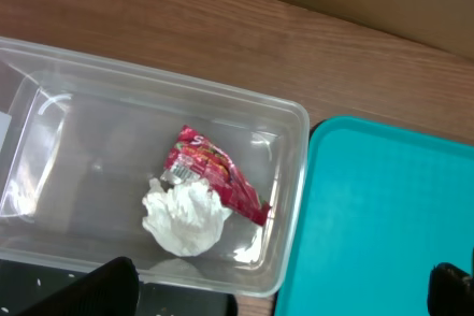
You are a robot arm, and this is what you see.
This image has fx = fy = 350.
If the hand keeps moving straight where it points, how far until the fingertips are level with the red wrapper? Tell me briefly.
0.287 metres more.
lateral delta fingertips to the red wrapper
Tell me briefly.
It's 0.101 metres left.
